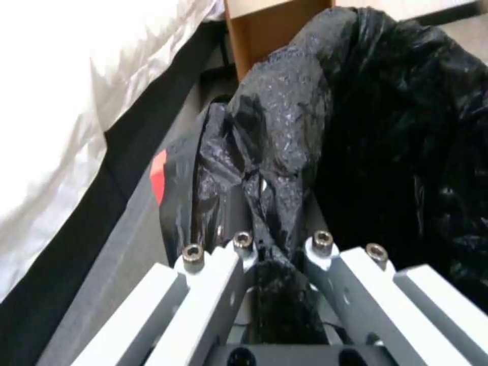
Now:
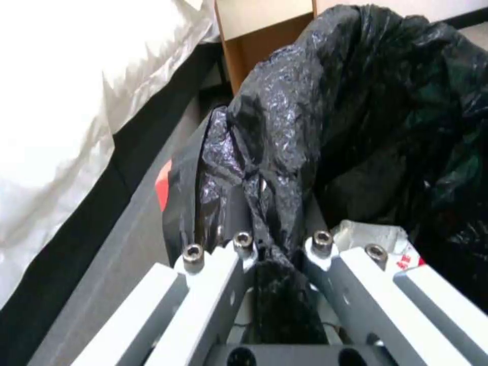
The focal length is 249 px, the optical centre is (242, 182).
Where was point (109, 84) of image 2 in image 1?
[99, 72]
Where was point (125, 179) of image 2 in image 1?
[120, 182]
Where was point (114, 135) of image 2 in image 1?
[105, 133]
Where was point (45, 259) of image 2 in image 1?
[17, 299]
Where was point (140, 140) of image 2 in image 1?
[136, 134]
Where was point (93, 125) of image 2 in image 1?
[78, 125]
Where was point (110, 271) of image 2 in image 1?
[103, 299]
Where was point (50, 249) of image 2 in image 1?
[24, 284]
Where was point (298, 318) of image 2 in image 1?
on the gripper
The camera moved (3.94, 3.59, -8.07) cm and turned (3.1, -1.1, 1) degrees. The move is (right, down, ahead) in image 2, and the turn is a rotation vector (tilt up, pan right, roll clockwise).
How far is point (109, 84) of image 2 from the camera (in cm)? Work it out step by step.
Same point in image 1: (99, 72)
Lens distortion: small, but non-square pixels can throw off triangulation
Estimated depth ≈ 45.2 cm
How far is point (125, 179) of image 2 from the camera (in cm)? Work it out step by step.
Same point in image 1: (120, 182)
Lens distortion: small
Corrected for the turn = (120, 182) rotated by (-3.1, 1.1, -1) degrees = (126, 197)
Shift in y = 197 − 179 = 18 px
Pixels from centre = 197 − 182 = 15 px
Depth = (focal length × move down − pixels from centre × move ahead) ÷ shift = (249 × 3.59 − 15 × (-8.07)) ÷ 18 = (893.91 − (-121.05)) ÷ 18 = 1014.96 ÷ 18 = 56.4 cm
